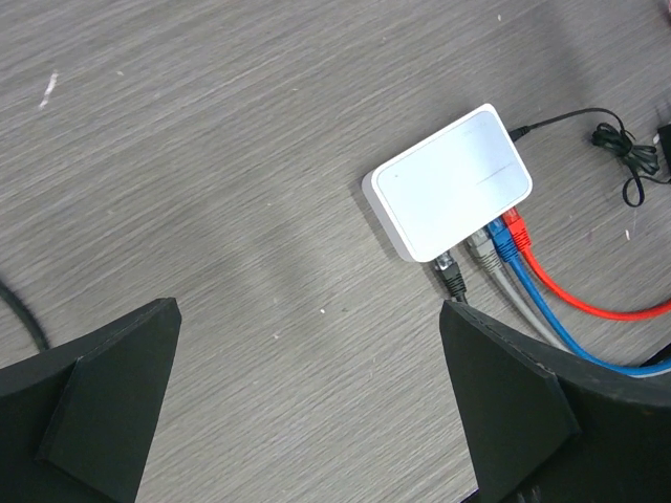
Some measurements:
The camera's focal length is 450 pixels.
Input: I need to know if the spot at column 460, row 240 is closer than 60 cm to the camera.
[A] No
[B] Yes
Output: [B] Yes
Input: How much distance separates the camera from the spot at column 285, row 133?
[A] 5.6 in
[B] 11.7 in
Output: [B] 11.7 in
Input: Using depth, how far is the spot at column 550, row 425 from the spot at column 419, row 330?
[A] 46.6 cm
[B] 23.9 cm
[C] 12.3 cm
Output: [B] 23.9 cm
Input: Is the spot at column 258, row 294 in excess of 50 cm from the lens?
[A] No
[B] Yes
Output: [A] No
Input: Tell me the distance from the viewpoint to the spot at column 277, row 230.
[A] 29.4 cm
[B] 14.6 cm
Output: [A] 29.4 cm
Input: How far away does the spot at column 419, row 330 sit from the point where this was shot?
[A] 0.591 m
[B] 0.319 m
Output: [B] 0.319 m
